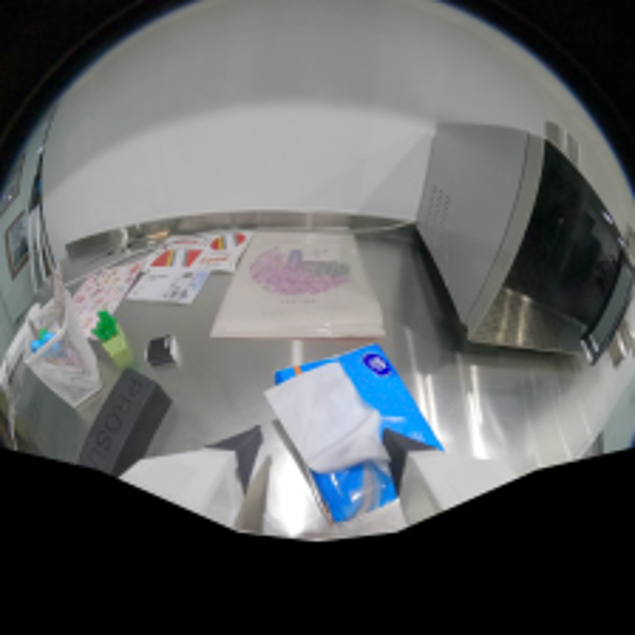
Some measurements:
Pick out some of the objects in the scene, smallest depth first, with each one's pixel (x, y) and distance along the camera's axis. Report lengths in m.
- blue tissue pack: [352, 491], 0.128 m
- white tissue: [321, 412], 0.175 m
- green container: [117, 347], 0.250 m
- small black box: [160, 350], 0.254 m
- clear plastic bag: [284, 284], 0.368 m

